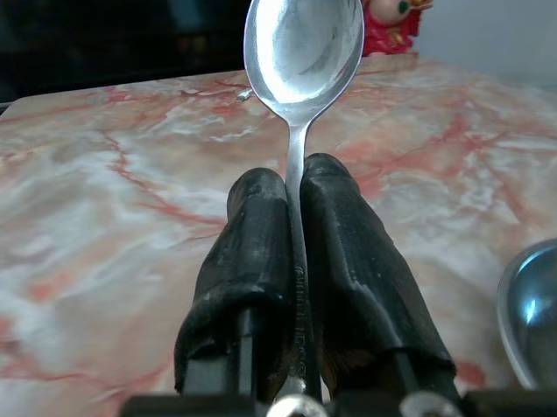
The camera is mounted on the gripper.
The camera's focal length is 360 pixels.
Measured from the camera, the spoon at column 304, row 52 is 11.8 cm away.
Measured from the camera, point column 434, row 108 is 53.3 cm away.
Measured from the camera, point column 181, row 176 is 37.6 cm away.
